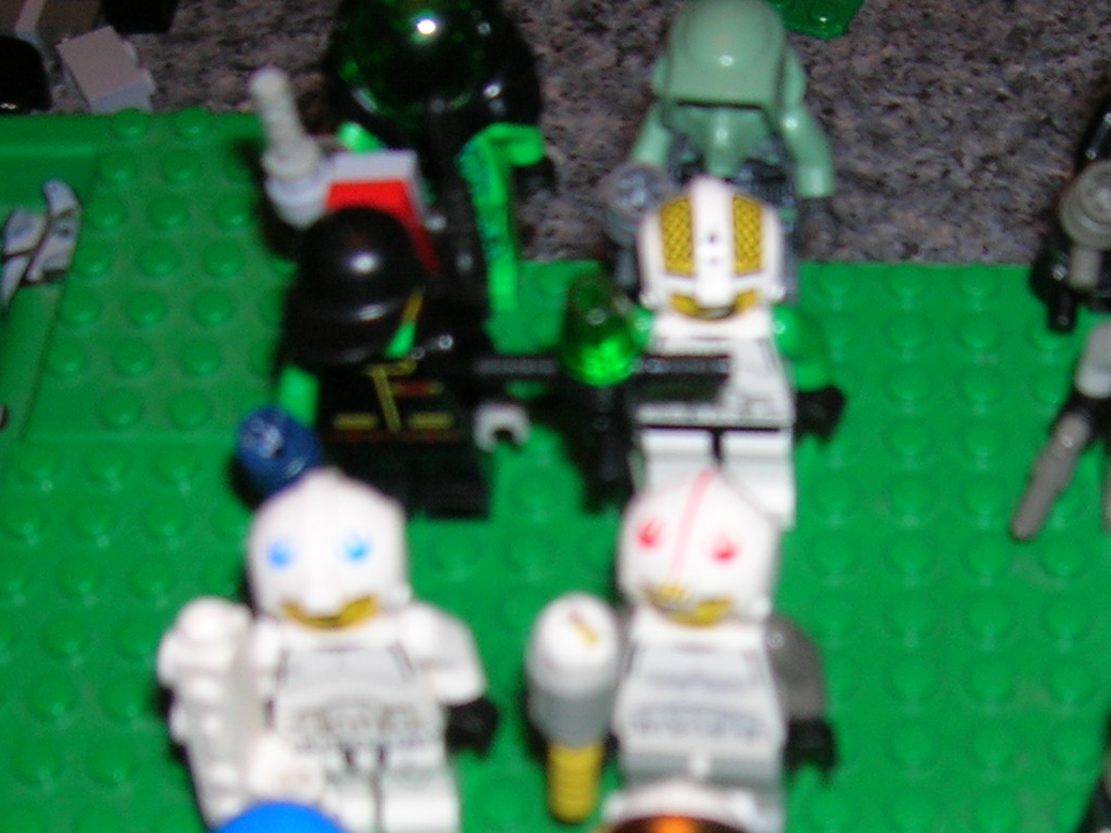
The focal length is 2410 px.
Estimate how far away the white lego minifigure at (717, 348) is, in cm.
24.4
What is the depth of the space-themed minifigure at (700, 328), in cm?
24.4
